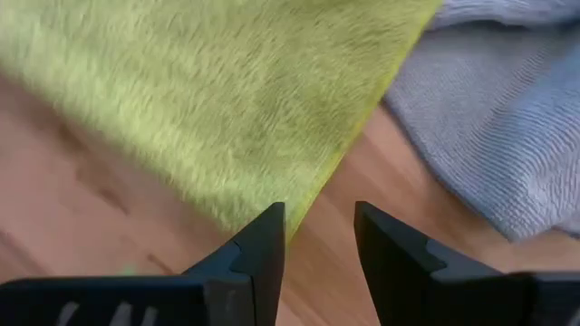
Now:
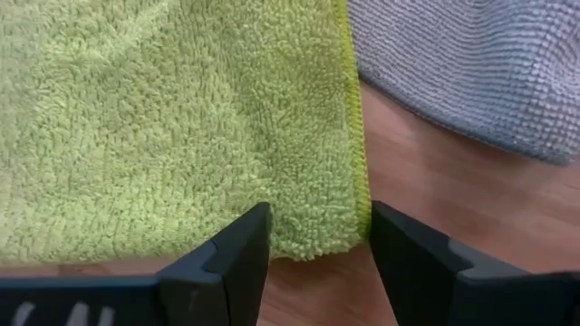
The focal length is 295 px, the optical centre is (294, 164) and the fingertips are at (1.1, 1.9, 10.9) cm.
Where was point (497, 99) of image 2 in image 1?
[492, 184]
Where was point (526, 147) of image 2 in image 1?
[498, 223]
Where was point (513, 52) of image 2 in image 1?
[514, 158]
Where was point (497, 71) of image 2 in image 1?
[498, 166]
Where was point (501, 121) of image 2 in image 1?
[489, 200]
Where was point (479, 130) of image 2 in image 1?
[472, 201]
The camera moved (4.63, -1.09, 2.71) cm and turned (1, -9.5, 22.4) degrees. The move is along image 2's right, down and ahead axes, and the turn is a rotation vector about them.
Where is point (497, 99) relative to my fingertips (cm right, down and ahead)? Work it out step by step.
Match in image 1: (492, 184)
Lens distortion: small
Corrected for the turn = (492, 184) rotated by (-1, 9.5, -22.4) degrees = (563, 94)
Parallax in x = 563 - 497 = 66 px
Pixels from centre = 563 - 294 = 269 px
Depth = (focal length · move right - pixels from centre · move ahead) / parallax = (295 · 4.63 - 269 · 2.71) / 66 = (1365.85 - 728.99) / 66 = 636.86 / 66 = 9.6 cm
Right of the camera = (x - centre x) · depth / focal length = (497 - 294) · 9.6 / 295 = 6.6 cm
Down from the camera = (y - centre y) · depth / focal length = (99 - 164) · 9.6 / 295 = -2.1 cm
Offset = (right, down, depth) - fingertips = (6.6, -2.1, 9.6) - (1.1, 1.9, 10.9) = (5.5, -4.0, -1.3) cm
If I closed now, would that point be between the fingertips? no
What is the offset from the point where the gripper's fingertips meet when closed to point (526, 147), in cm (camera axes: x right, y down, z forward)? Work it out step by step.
Match in image 1: (498, 223)
Lens distortion: small
Corrected for the turn = (498, 223) rotated by (-1, 9.5, -22.4) degrees = (590, 132)
Parallax in x = 590 - 526 = 64 px
Pixels from centre = 590 - 294 = 296 px
Depth = (focal length · move right - pixels from centre · move ahead) / parallax = (295 · 4.63 - 296 · 2.71) / 64 = (1365.85 - 802.16) / 64 = 563.69 / 64 = 8.8 cm
Right of the camera = (x - centre x) · depth / focal length = (526 - 294) · 8.8 / 295 = 6.9 cm
Down from the camera = (y - centre y) · depth / focal length = (147 - 164) · 8.8 / 295 = -0.5 cm
Offset = (right, down, depth) - fingertips = (6.9, -0.5, 8.8) - (1.1, 1.9, 10.9) = (5.8, -2.4, -2.1) cm
If I closed now, would that point be between the fingertips? no
